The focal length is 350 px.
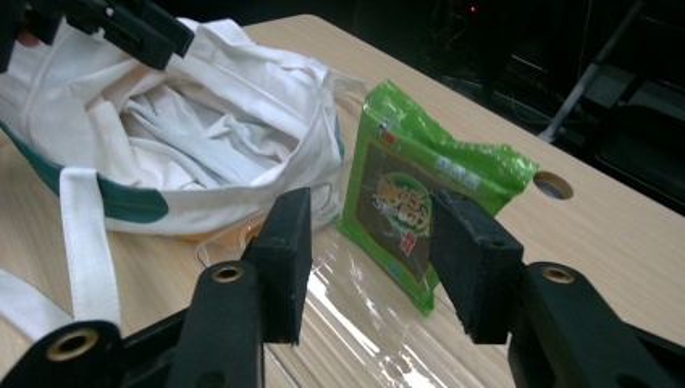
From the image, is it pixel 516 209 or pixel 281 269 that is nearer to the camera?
pixel 281 269

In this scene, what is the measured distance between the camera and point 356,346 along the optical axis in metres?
0.26

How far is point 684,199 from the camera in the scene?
79.9cm

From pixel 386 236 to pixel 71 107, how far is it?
0.31 m

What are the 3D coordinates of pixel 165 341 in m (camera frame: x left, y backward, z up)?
(0.033, -0.065, -0.028)

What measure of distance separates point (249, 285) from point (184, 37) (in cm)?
27.5

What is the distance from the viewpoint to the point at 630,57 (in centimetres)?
121.3

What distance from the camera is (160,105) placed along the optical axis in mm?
399

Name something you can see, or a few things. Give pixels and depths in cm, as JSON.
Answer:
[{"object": "bag", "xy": [201, 138], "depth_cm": 35.9}, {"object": "packet", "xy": [409, 207], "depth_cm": 25.1}]

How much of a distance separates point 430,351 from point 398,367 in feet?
0.10

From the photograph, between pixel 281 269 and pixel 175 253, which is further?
pixel 175 253

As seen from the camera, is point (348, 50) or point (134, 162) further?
point (348, 50)

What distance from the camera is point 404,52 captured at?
178.3 centimetres

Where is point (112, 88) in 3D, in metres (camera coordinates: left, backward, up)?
(0.244, -0.371, 0.114)

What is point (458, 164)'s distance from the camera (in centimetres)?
20.4

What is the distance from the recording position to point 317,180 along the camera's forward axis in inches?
10.84

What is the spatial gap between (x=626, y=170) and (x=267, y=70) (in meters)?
0.91

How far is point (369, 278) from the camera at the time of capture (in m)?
0.30
